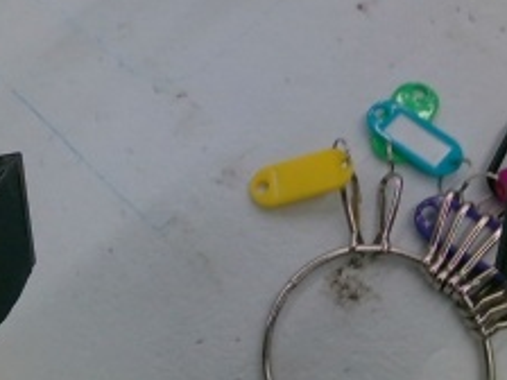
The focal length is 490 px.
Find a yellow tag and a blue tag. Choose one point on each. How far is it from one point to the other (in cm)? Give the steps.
Yellow tag: at (302, 177), depth ≈ 22.6 cm
Blue tag: at (415, 139), depth ≈ 23.1 cm
Offset across the image ≈ 5.7 cm
Depth offset = 23.1 − 22.6 = 0.5 cm
Total distance = √(offset across the image² + depth offset²) = √(5.7² + 0.5²) = 5.7 cm
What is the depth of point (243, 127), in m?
0.25
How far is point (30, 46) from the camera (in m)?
0.30
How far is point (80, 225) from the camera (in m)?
0.24
